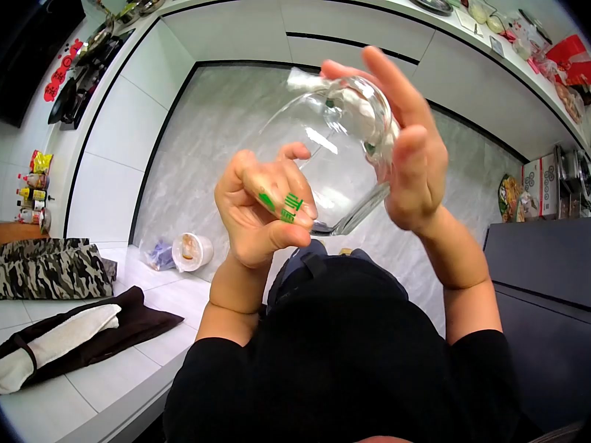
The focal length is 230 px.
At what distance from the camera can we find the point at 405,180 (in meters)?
0.123

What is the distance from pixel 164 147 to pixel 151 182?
11.85 inches

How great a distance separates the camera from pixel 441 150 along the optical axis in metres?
0.117

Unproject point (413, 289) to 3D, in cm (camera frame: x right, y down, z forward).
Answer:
(76.3, 43.9, 127.5)

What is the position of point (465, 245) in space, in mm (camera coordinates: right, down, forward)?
(196, 26, 206)

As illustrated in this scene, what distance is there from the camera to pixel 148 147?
1.379 metres

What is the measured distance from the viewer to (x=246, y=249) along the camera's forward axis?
0.167 meters

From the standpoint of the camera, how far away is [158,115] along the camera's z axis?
1.336 metres

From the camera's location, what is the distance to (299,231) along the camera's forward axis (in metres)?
0.143

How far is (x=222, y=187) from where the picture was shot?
0.535 feet

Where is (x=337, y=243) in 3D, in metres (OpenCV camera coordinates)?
(0.251, 0.131, 1.324)

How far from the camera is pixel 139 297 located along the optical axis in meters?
0.699

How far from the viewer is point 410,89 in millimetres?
101
